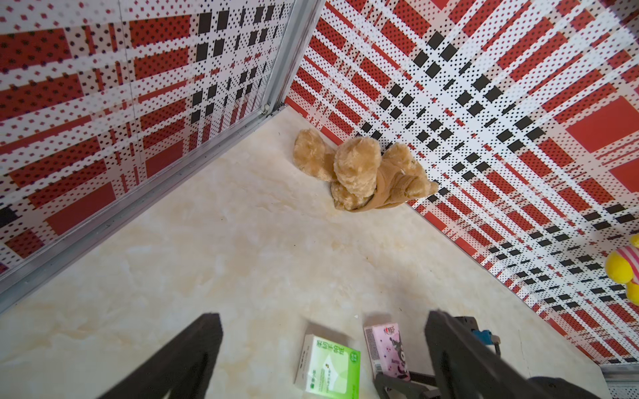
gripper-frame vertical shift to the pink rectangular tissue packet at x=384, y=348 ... 23.7cm down
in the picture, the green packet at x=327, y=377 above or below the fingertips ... below
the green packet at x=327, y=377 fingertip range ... 22.6cm
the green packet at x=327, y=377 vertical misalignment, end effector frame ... 21.1cm down
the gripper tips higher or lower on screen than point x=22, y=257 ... lower
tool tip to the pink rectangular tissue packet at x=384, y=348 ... 28.5cm
